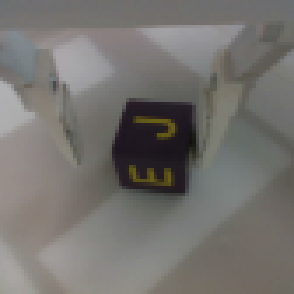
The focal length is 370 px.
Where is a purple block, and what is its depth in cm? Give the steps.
Location: (152, 145)
Edges: (150, 186), (156, 103)
Size in the image = √((156 - 150)² + (186 - 103)²) = 83 px
Real size ≈ 4.4 cm
Distance from the camera = focal length · real size / size in the image = 370 · 4.4 / 83 = 19.6 cm
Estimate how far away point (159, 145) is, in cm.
17.9
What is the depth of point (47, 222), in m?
0.195
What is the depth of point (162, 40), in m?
0.283
